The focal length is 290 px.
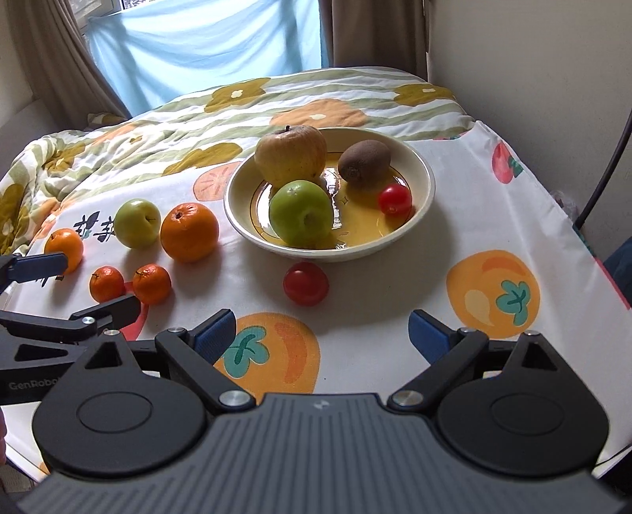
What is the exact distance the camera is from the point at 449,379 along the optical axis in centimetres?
6.3

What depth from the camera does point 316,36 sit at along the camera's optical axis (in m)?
1.28

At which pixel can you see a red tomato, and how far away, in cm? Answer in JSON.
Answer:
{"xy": [306, 284], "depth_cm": 20.8}

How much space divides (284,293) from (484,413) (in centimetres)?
19.2

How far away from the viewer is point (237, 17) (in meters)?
1.14

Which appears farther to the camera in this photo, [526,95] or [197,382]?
[526,95]

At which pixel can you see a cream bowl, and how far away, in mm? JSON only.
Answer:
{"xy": [429, 178], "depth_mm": 252}

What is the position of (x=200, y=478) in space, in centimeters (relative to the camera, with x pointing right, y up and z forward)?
(-1.9, -3.8, 3.3)

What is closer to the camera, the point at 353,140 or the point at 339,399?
the point at 339,399

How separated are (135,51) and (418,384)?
1830 millimetres

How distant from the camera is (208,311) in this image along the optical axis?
8.78 inches

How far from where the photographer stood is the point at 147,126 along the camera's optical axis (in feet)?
3.26

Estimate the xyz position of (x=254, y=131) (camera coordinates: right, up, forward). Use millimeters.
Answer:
(-191, 324, 806)

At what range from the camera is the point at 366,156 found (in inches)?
10.80

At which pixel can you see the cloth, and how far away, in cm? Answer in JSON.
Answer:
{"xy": [494, 237], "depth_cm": 24.0}

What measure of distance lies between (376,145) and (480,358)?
0.821ft

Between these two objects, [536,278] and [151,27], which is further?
[151,27]

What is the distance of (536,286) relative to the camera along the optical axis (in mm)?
200

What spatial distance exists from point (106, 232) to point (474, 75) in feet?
3.96

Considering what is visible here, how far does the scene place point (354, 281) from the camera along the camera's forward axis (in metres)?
0.23
